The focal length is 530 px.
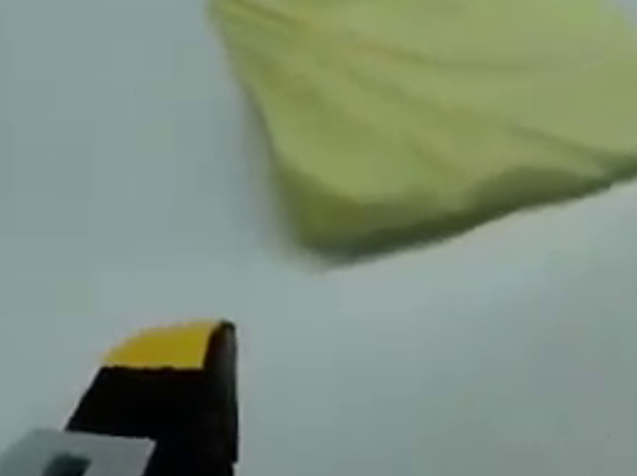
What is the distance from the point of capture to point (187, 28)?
0.311 metres

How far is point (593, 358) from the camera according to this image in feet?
0.719

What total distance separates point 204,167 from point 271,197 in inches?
1.47

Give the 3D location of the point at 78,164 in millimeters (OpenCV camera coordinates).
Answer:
(-124, -28, 247)

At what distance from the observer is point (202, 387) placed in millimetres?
96

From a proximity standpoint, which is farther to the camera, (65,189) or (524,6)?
(524,6)

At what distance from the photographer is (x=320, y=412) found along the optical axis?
0.657 ft

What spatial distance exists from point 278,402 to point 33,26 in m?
0.275

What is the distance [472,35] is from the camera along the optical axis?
1.087ft

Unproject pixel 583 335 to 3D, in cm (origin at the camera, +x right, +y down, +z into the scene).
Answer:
(12.1, 5.2, 22.6)

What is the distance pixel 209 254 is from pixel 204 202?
0.028 m

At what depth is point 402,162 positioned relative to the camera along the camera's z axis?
0.812 ft

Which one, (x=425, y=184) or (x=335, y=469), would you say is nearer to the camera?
(x=335, y=469)

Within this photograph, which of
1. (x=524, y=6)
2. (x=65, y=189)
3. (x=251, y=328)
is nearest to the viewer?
(x=251, y=328)

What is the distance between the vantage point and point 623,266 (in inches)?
9.82

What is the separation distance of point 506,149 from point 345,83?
9.6 centimetres

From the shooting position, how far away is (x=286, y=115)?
26.4 centimetres

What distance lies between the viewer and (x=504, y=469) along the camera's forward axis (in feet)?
0.625

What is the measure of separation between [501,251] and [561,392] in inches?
3.04

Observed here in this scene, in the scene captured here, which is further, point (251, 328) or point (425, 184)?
point (425, 184)

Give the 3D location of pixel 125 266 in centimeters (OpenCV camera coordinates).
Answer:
(-8.6, 1.6, 22.3)

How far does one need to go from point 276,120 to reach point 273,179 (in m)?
0.029

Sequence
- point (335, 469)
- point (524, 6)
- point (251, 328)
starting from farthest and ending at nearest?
point (524, 6) > point (251, 328) > point (335, 469)
